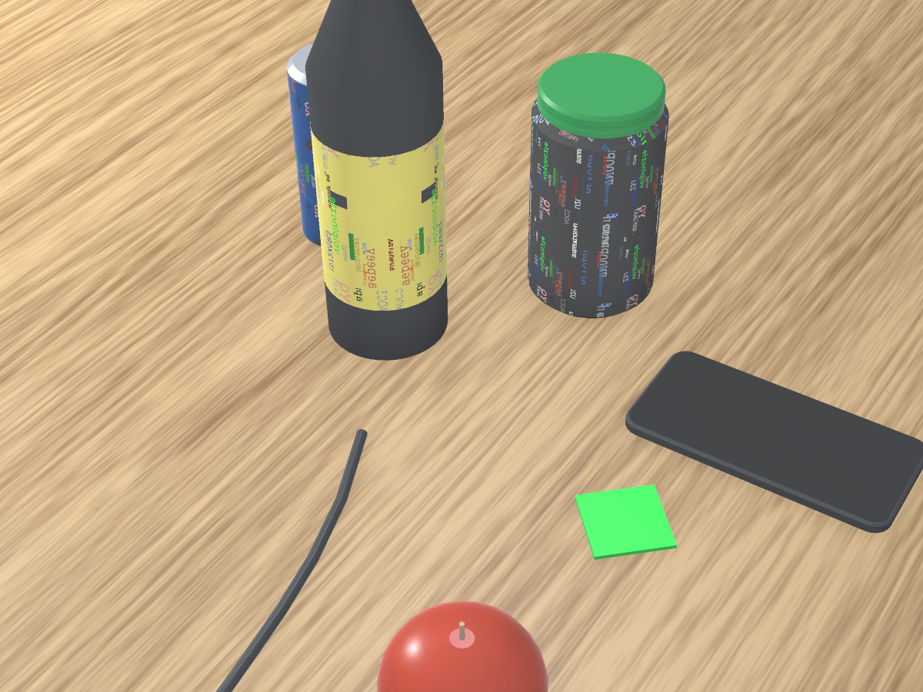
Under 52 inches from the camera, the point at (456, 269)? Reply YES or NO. YES
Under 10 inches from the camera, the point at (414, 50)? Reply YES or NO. NO
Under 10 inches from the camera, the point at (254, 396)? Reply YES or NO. NO
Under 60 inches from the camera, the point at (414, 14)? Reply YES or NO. YES
